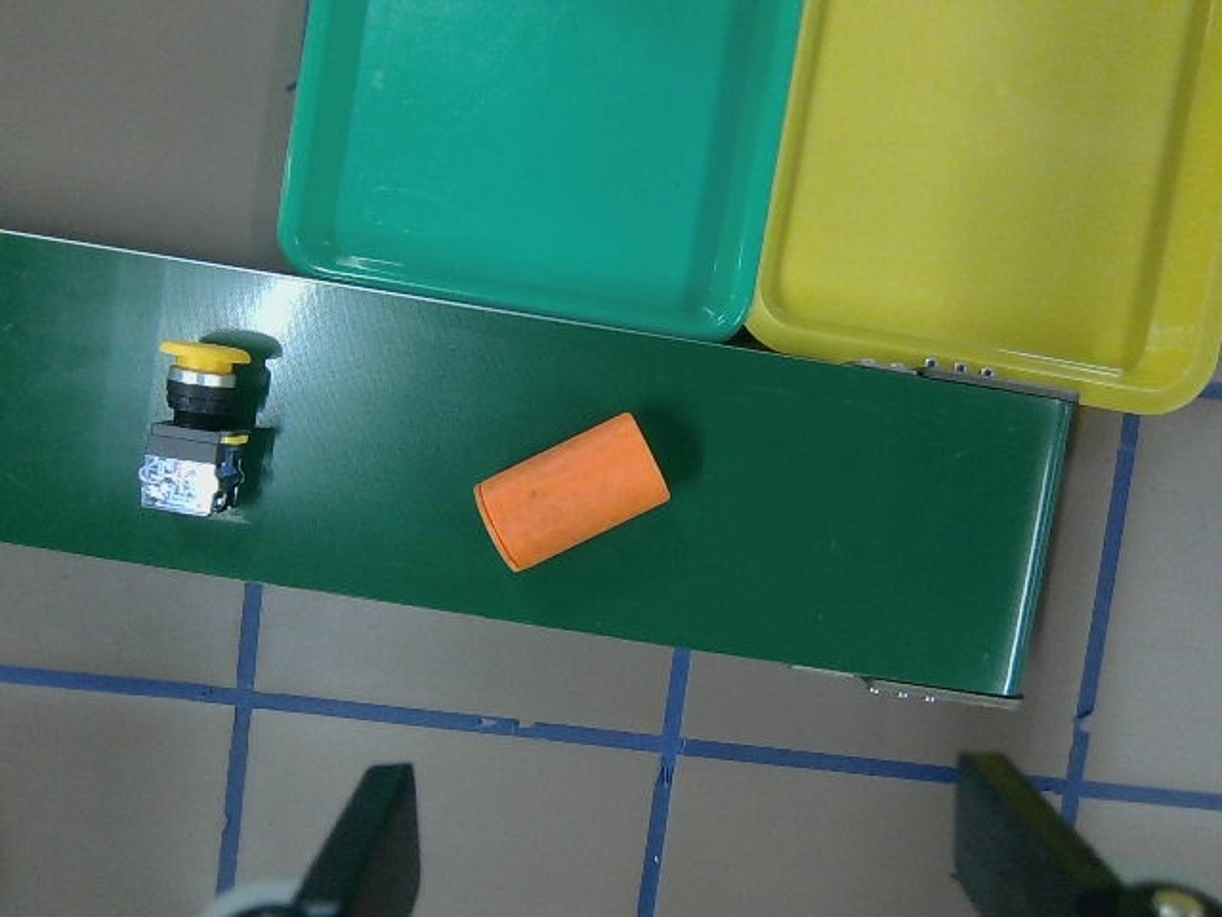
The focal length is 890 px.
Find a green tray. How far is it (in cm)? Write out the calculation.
Position in the image: (545, 157)
Edge pixels: (297, 105), (772, 173)
Size in the image = sqrt((772 - 297)**2 + (173 - 105)**2) = 480 px
Actual size ~ 24.8 cm
Depth = focal length * actual size / size in the image = 890 * 24.8 / 480 = 46.0 cm
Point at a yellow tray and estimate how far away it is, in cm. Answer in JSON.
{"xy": [999, 190], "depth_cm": 49.1}
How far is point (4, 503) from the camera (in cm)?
42.1
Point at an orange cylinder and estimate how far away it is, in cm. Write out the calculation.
Position in the image: (592, 482)
Edge pixels: (488, 532), (650, 454)
Size in the image = sqrt((650 - 488)**2 + (532 - 454)**2) = 180 px
Actual size ~ 8.0 cm
Depth = focal length * actual size / size in the image = 890 * 8.0 / 180 = 39.6 cm
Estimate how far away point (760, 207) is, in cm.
46.0
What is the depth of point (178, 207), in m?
0.483
